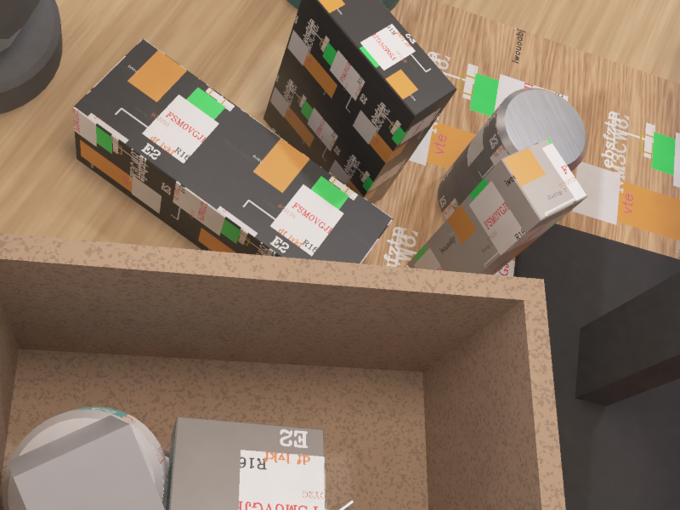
So how far away from us is the box at column 355, row 93 in this picture?
0.541 m
Where along the depth axis is the surface at column 81, row 388, counting from the camera?
0.557 m
Straight-line distance, the box at column 355, row 93 to the surface at column 81, row 388?
0.258 m
Measure how far the surface at column 679, row 425 and the surface at column 533, row 436 are from each other.
0.256 m
What is the distance between the surface at column 275, row 458 and the surface at column 32, row 376, measured point to point?
0.176 m
which one closer to camera, the surface at column 533, row 436 or the surface at column 96, row 346?
the surface at column 533, row 436
Tell me the distance between the surface at column 280, row 417 and the surface at column 96, row 346.
0.129 m
